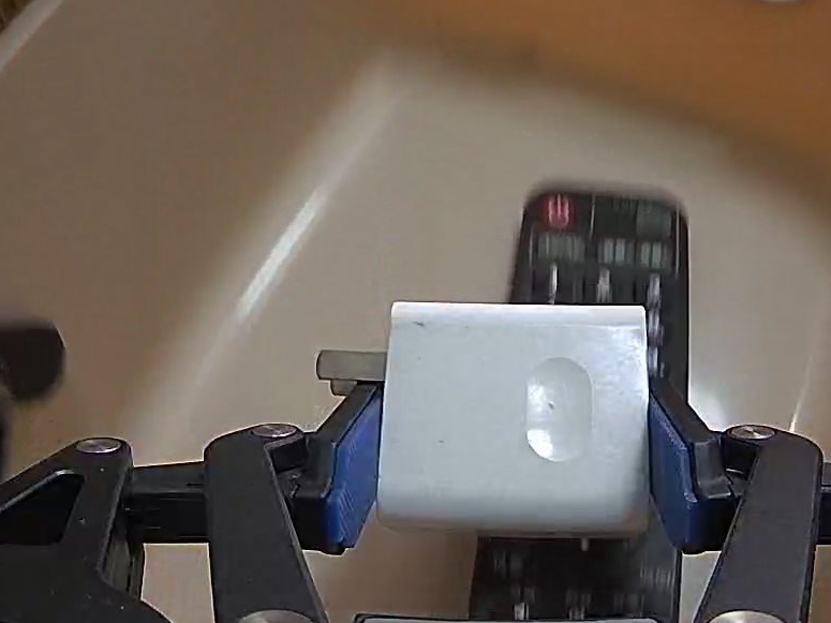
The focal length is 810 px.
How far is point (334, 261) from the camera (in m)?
0.240
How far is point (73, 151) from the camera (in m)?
0.157
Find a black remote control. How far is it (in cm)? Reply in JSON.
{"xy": [588, 248], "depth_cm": 22.5}
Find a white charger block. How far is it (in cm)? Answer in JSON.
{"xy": [517, 412], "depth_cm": 12.2}
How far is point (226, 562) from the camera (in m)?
0.067
